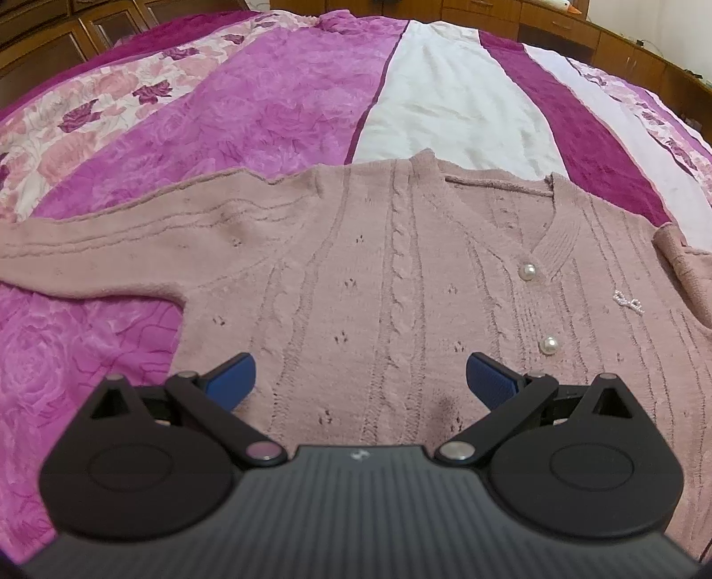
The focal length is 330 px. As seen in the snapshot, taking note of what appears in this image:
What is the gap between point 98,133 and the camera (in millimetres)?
385

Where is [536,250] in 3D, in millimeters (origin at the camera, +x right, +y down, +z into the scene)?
(155, -22, 264)

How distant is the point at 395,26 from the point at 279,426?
51.12 inches

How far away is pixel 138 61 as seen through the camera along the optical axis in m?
0.521

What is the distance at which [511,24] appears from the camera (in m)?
1.566

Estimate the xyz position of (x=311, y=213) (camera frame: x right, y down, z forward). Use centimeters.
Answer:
(-4.4, -5.4, 28.5)

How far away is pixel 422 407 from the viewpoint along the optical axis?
17.4 centimetres

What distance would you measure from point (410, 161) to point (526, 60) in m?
0.865

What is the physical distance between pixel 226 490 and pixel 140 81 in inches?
30.32

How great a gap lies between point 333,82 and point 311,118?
0.512 feet

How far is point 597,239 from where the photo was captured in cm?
27.9

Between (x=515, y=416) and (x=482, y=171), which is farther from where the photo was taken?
(x=482, y=171)

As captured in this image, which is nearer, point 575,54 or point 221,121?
point 221,121

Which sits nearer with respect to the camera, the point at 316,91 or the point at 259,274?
the point at 259,274

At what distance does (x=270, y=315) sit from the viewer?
0.682ft

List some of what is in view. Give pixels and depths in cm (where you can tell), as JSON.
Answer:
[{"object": "dusty-pink cable-knit cardigan", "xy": [378, 267]}, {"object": "bedspread", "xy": [267, 112], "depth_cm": 42.3}]

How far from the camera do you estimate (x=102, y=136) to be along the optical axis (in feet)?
1.269

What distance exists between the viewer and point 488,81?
0.570 meters
